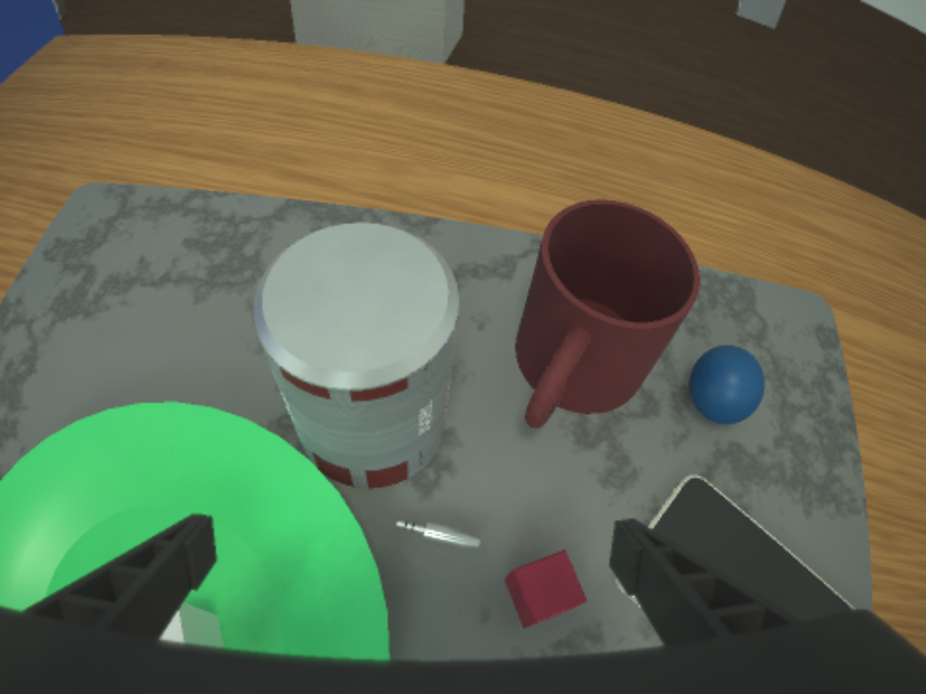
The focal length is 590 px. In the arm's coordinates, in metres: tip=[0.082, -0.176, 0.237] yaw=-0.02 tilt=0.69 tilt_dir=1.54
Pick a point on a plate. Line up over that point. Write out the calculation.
Plate: at (164, 475)
Going straight down, the gripper lands at: (411, 615)
Offset right in the image ≈ -0.123 m
Offset up in the image ≈ 0.061 m
Image right, in the arm's axes = (cos(yaw), sin(yaw)) = (cos(-0.02), sin(-0.02)) = (1.000, -0.020)
Image up, in the arm's axes = (-sin(yaw), cos(yaw)) = (0.020, 1.000)
Move = offset right * image right + offset up * image up = -0.123 * (1.000, -0.020) + 0.061 * (0.020, 1.000) = (-0.122, 0.063) m
Goal = tip + move = (0.082, -0.176) + (-0.122, 0.063) = (-0.040, -0.113) m
Length of the move = sqrt((-0.122)^2 + 0.063^2) = 0.137 m
Already lined up (within 0.02 m)? 0.137 >= 0.02, so no
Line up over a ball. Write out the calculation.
Ball: at (726, 384)
Going straight down, the gripper lands at: (411, 615)
Offset right in the image ≈ 0.157 m
Offset up in the image ≈ 0.099 m
Image right, in the arm's axes = (cos(yaw), sin(yaw)) = (cos(-0.02), sin(-0.02)) = (1.000, -0.020)
Image up, in the arm's axes = (-sin(yaw), cos(yaw)) = (0.020, 1.000)
Move = offset right * image right + offset up * image up = 0.157 * (1.000, -0.020) + 0.099 * (0.020, 1.000) = (0.159, 0.096) m
Goal = tip + move = (0.082, -0.176) + (0.159, 0.096) = (0.241, -0.080) m
Length of the move = sqrt(0.159^2 + 0.096^2) = 0.186 m
Already lined up (within 0.02 m)? 0.186 >= 0.02, so no
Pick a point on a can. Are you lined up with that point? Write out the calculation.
Can: at (361, 347)
Going straight down, the gripper lands at: (411, 615)
Offset right in the image ≈ -0.017 m
Offset up in the image ≈ 0.074 m
Image right, in the arm's axes = (cos(yaw), sin(yaw)) = (cos(-0.02), sin(-0.02)) = (1.000, -0.020)
Image up, in the arm's axes = (-sin(yaw), cos(yaw)) = (0.020, 1.000)
Move = offset right * image right + offset up * image up = -0.017 * (1.000, -0.020) + 0.074 * (0.020, 1.000) = (-0.016, 0.074) m
Goal = tip + move = (0.082, -0.176) + (-0.016, 0.074) = (0.066, -0.102) m
Length of the move = sqrt((-0.016)^2 + 0.074^2) = 0.076 m
Lined up (within 0.02 m)? 0.076 >= 0.02, so no
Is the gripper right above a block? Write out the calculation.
Block: at (544, 588)
Going straight down, the gripper lands at: (411, 615)
Offset right in the image ≈ 0.056 m
Offset up in the image ≈ 0.008 m
Image right, in the arm's axes = (cos(yaw), sin(yaw)) = (cos(-0.02), sin(-0.02)) = (1.000, -0.020)
Image up, in the arm's axes = (-sin(yaw), cos(yaw)) = (0.020, 1.000)
Move = offset right * image right + offset up * image up = 0.056 * (1.000, -0.020) + 0.008 * (0.020, 1.000) = (0.056, 0.007) m
Goal = tip + move = (0.082, -0.176) + (0.056, 0.007) = (0.138, -0.169) m
Length of the move = sqrt(0.056^2 + 0.007^2) = 0.056 m
Lined up (within 0.02 m)? 0.056 >= 0.02, so no
